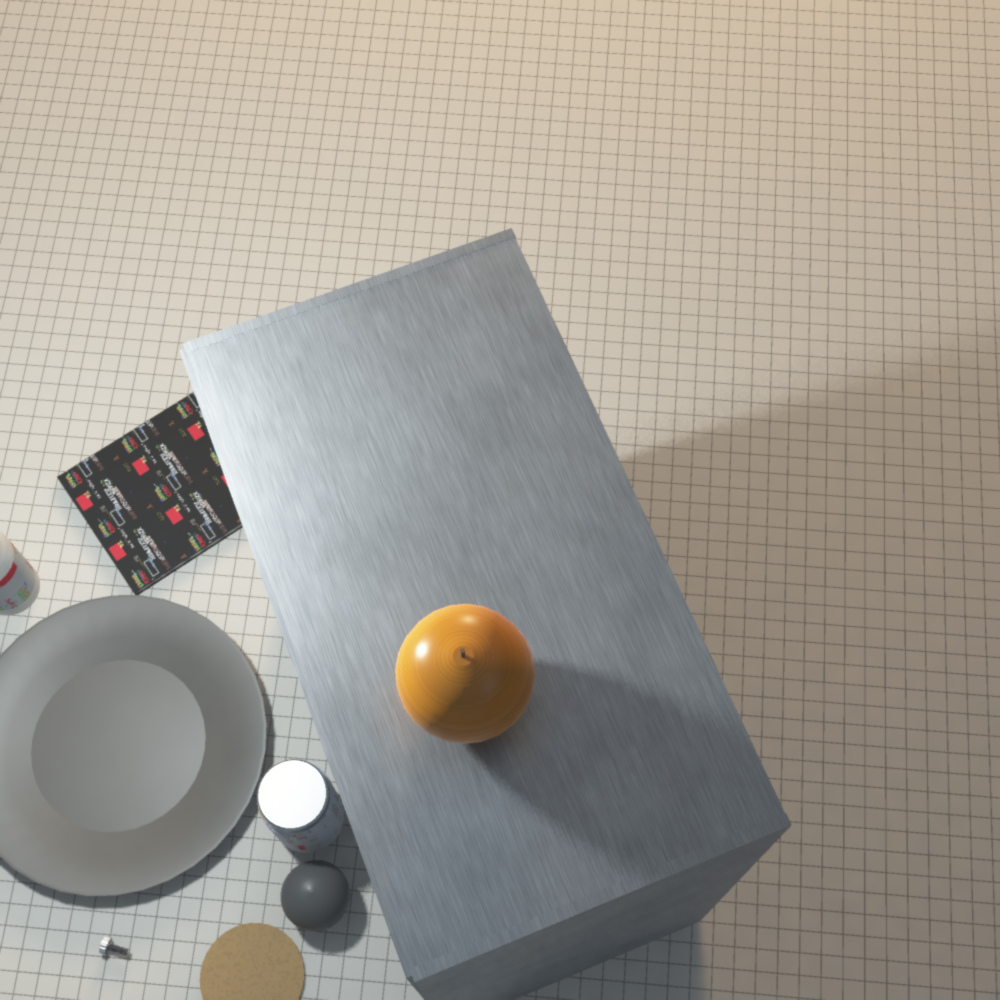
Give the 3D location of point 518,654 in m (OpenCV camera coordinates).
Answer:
(0.010, 0.083, 0.820)

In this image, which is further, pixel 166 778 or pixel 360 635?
pixel 166 778

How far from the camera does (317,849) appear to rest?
4.203 feet

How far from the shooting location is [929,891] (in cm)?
127.4

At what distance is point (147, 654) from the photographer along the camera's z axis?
1.35 m

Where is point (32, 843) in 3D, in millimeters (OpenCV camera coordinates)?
(-393, 289, 1284)

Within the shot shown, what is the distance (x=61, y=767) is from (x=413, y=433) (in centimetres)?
57.2

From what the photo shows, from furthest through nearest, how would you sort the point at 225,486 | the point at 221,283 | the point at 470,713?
1. the point at 221,283
2. the point at 225,486
3. the point at 470,713

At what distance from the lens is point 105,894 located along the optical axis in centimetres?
126.1

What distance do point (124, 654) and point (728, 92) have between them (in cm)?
82.5

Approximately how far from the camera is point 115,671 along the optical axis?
4.424 ft

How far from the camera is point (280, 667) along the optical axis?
1.35m

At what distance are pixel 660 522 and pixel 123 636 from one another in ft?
1.62

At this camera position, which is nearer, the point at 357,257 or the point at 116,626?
the point at 116,626

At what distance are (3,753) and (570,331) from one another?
25.37 inches

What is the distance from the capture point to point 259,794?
1208 millimetres

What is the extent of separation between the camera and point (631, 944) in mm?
1197
